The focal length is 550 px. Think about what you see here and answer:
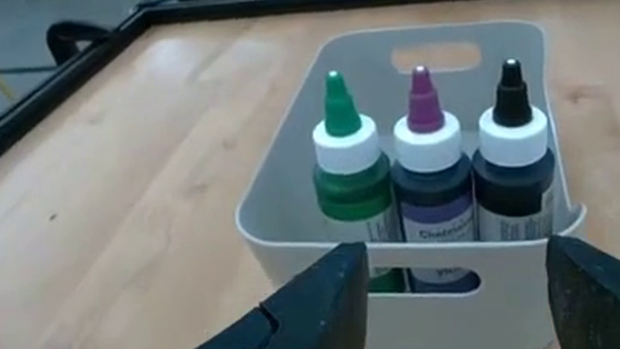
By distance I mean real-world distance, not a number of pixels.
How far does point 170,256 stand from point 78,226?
84mm

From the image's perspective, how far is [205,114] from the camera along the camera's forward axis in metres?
0.48

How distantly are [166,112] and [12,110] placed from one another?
14.1cm

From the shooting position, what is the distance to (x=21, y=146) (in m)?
0.51

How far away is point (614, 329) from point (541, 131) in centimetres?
14.0

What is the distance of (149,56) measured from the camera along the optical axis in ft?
2.02

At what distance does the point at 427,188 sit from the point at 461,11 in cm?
39.7

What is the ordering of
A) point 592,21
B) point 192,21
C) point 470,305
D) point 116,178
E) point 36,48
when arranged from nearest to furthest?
point 470,305 → point 116,178 → point 592,21 → point 192,21 → point 36,48

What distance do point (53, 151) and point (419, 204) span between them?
368 mm

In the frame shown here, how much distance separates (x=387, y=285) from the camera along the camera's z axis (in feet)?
0.73

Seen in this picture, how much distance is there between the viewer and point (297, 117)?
0.28 metres

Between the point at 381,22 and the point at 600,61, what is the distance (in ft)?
0.76

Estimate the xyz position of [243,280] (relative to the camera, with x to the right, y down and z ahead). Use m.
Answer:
(-0.035, 0.058, 0.316)

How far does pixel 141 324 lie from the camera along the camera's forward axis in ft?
1.01

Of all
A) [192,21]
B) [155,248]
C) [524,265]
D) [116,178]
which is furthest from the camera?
[192,21]

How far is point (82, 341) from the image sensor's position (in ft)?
1.01

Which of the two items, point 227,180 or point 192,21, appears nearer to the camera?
point 227,180

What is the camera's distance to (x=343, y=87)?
0.21 meters

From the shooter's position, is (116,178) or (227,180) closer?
(227,180)

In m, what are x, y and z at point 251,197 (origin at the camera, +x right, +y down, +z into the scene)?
(-0.023, 0.009, 0.237)

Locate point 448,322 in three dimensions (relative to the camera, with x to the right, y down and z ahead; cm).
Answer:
(5.7, 6.1, 22.0)

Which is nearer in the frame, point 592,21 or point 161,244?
point 161,244

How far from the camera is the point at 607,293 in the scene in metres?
0.07
